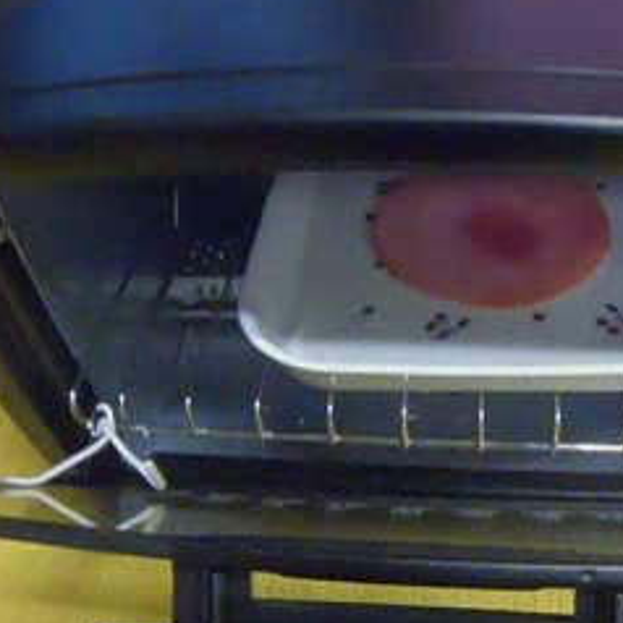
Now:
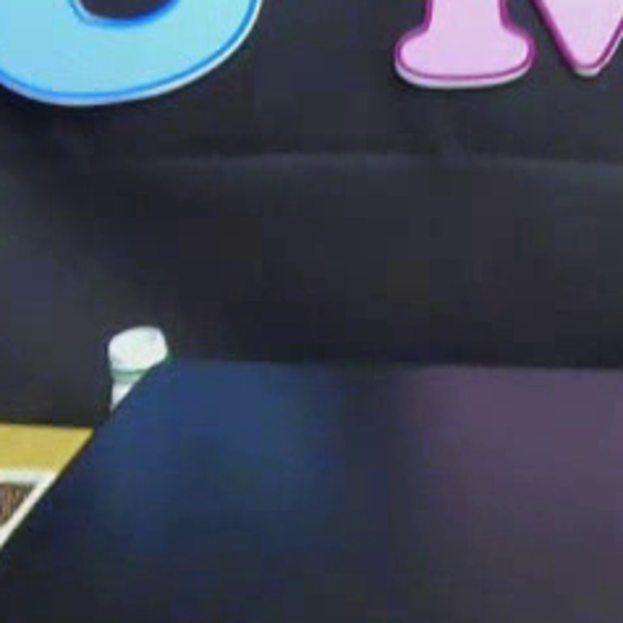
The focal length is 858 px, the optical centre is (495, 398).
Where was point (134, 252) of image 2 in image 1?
out of view
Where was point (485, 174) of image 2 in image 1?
out of view
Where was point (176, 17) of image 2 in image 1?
out of view
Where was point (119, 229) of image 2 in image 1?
out of view
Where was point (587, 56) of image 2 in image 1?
out of view
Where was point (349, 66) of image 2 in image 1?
out of view
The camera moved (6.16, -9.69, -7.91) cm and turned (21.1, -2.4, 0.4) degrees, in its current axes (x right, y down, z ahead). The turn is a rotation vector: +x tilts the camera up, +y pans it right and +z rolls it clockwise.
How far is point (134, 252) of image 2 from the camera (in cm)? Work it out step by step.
In image 1: out of view, so can't triangulate
Depth: about 73.8 cm
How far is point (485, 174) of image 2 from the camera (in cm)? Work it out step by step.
In image 1: out of view, so can't triangulate
Depth: about 71.2 cm
